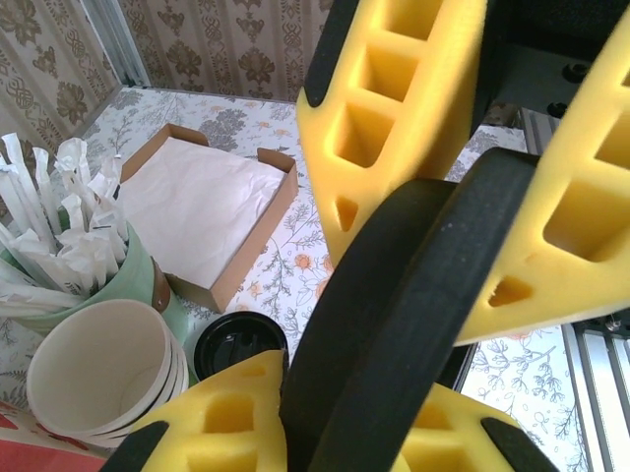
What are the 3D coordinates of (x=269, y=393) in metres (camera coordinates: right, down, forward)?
(-0.009, 0.030, 0.072)

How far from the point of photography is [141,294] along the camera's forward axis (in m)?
0.319

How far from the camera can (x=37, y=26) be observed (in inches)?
21.94

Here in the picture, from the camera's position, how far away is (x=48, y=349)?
0.254 m

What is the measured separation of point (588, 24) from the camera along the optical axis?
0.087 metres

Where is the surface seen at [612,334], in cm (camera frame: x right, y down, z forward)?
(32.0, 10.7, 41.3)

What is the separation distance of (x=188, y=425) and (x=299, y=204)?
18.64 inches

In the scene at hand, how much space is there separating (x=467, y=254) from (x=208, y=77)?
0.788m

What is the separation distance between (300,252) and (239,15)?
42.4 centimetres

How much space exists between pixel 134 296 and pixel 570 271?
318mm

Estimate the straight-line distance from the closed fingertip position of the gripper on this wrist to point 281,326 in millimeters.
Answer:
340

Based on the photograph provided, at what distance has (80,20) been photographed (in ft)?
2.068

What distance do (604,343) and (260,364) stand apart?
0.465 meters

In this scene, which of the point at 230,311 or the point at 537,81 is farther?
the point at 230,311

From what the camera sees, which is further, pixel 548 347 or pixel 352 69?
pixel 548 347

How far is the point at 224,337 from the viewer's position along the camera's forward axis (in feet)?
1.292

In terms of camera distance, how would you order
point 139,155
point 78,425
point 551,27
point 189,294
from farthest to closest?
1. point 139,155
2. point 189,294
3. point 78,425
4. point 551,27

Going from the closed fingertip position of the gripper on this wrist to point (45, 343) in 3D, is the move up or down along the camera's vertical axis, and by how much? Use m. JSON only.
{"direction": "down", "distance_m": 0.037}

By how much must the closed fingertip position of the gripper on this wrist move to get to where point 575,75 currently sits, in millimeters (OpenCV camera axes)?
(66, -77, 6)

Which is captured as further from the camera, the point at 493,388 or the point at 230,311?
the point at 230,311

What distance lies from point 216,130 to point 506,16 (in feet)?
1.936

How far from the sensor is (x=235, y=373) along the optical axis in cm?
8.0

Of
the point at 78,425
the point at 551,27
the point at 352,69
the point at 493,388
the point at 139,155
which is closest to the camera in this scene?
the point at 352,69

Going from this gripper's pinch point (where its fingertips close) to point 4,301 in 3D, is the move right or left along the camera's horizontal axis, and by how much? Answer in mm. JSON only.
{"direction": "left", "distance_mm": 186}

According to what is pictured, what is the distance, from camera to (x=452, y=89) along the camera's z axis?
75 millimetres

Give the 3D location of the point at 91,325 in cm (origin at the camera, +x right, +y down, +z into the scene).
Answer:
(-16.4, 6.5, 27.4)

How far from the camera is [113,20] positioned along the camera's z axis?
66.1 cm
